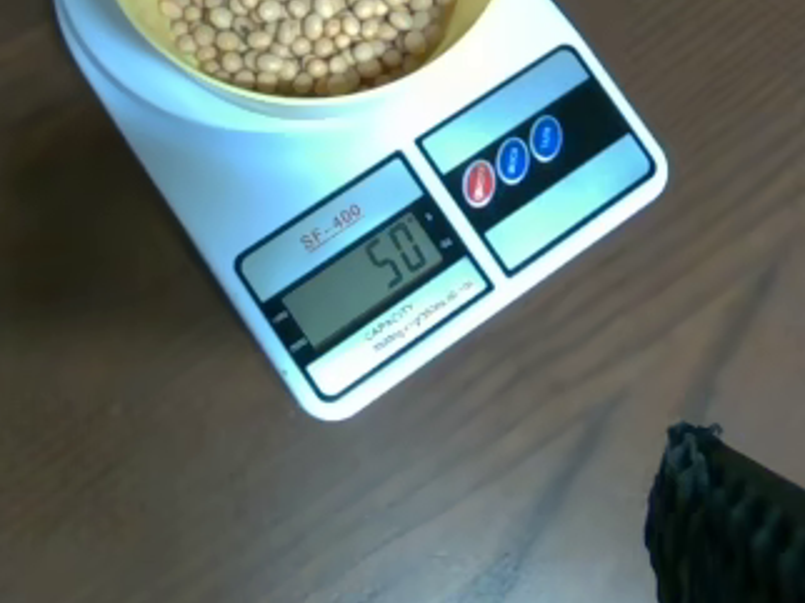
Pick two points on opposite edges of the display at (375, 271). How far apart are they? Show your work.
Real size: about 5.2 cm
Opposite edges: (297, 325), (427, 236)
Size in pixels = sqrt((427 - 297)^2 + (325 - 236)^2) = 158 px
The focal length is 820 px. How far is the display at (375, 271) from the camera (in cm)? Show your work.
Distance from the camera = focal length * real size / size in pixels = 820 * 5.2 / 158 = 27.0 cm
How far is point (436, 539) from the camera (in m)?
0.262
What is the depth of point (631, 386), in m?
0.277
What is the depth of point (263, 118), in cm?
26.2
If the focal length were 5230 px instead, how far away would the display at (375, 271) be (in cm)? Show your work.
Distance from the camera = focal length * real size / size in pixels = 5230 * 5.2 / 158 = 172.1 cm
